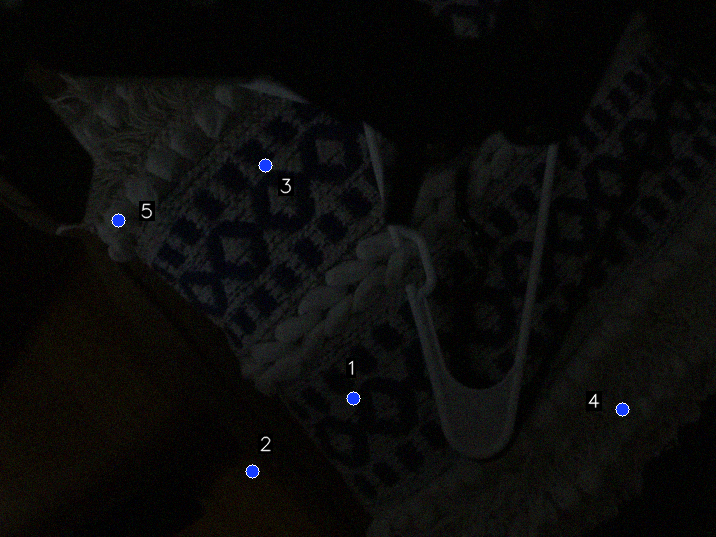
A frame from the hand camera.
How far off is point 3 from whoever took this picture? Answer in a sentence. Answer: That's 336 millimetres.
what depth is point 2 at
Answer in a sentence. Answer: Its depth is about 866 millimetres.
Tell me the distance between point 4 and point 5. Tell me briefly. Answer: 335 millimetres or so.
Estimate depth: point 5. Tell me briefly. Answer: 318 millimetres or so.
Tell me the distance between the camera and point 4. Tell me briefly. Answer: Estimated at 357 millimetres.
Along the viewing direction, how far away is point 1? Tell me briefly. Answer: 336 millimetres.
